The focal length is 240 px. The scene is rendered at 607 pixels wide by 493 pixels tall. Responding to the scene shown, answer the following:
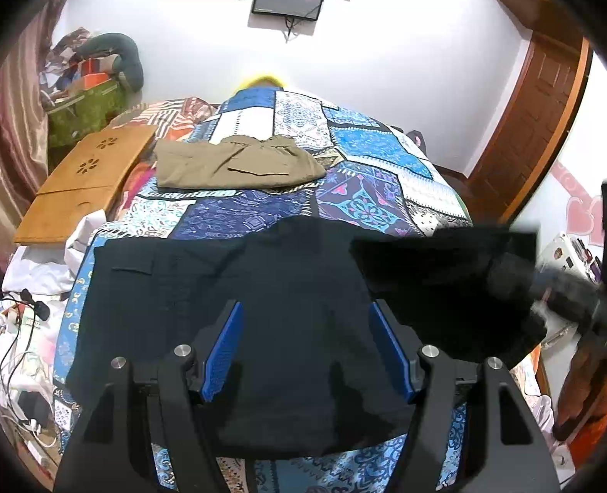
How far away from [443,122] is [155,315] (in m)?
2.285

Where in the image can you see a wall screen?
(286, 7)

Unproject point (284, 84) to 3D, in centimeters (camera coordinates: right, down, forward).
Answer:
(-13.2, -107.7, 131.0)

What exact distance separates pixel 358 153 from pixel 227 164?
30.3 cm

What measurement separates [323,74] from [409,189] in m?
1.304

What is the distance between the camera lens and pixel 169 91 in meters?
1.152

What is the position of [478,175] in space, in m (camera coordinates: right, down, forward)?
(1.764, -0.715, 1.827)

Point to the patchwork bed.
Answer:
[363, 149]

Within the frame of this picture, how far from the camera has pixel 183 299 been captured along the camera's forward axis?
0.652ft

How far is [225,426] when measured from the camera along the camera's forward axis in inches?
5.02

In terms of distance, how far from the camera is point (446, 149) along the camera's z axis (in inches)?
72.27

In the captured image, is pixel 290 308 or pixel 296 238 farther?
pixel 296 238

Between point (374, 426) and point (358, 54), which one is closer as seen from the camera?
point (374, 426)

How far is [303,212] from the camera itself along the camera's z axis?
338 millimetres

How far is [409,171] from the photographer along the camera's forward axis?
527 millimetres

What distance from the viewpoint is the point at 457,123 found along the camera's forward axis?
160.8 centimetres

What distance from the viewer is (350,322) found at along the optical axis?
19.4cm

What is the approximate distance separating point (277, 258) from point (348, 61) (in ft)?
5.312

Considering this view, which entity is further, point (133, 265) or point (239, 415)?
point (133, 265)
